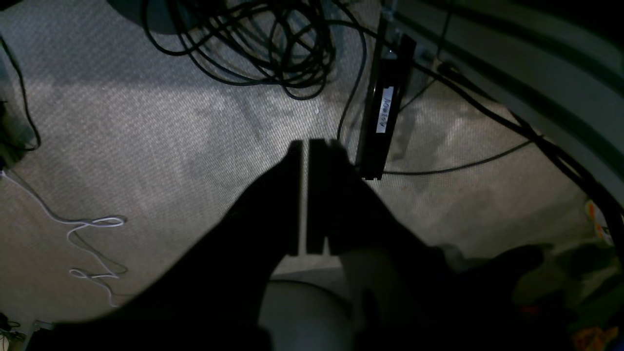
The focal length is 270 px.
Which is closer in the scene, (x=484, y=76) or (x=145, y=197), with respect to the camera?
(x=484, y=76)

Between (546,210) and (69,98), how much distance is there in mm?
1458

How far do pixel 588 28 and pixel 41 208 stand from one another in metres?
1.346

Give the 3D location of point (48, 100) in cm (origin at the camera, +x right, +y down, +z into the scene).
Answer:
(-68.8, -20.0, 66.7)

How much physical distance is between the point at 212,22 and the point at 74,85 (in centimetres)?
40.8

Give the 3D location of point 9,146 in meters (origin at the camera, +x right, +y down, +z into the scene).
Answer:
(-0.893, -0.094, 0.750)

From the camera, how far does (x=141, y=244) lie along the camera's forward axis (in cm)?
99.4

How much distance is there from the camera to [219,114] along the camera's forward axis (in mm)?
679

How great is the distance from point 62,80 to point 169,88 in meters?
0.262

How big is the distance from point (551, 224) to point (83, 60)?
1.479m

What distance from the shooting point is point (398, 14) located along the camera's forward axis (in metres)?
0.441

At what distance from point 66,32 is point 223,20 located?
36.3cm

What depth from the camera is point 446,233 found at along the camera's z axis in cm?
95.2

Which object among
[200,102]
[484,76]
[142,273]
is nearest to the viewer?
[484,76]

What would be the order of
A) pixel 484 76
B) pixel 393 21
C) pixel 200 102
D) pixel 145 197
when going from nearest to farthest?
pixel 484 76
pixel 393 21
pixel 200 102
pixel 145 197

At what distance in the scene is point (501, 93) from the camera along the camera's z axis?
0.673 feet

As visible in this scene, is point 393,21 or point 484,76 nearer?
point 484,76

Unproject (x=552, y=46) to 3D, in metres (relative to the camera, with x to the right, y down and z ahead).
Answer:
(0.149, -0.083, 0.165)

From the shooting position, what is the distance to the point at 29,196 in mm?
864

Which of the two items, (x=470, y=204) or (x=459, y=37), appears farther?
(x=470, y=204)

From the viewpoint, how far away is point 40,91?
0.654m

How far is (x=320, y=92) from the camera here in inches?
25.23

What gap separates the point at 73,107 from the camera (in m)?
0.677
